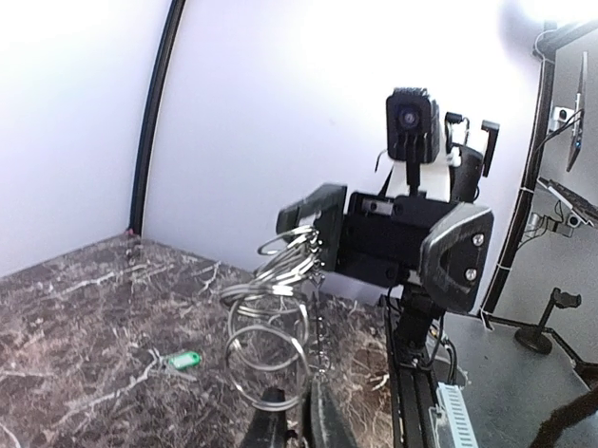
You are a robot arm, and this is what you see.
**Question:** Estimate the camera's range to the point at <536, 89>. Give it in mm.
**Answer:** 628 millimeters.

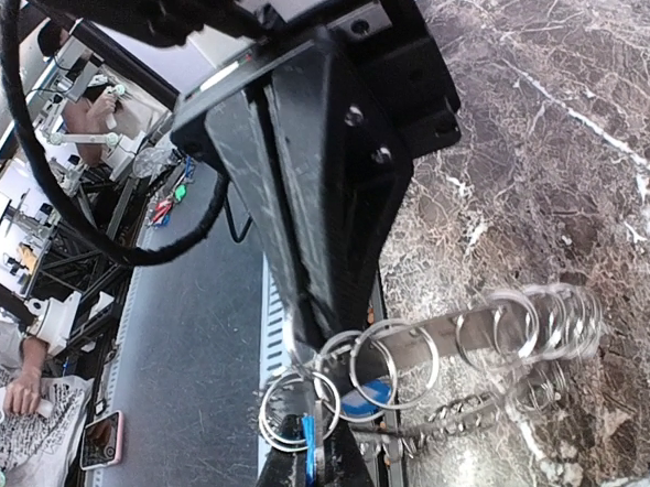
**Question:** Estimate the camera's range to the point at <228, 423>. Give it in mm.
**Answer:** 308 millimeters.

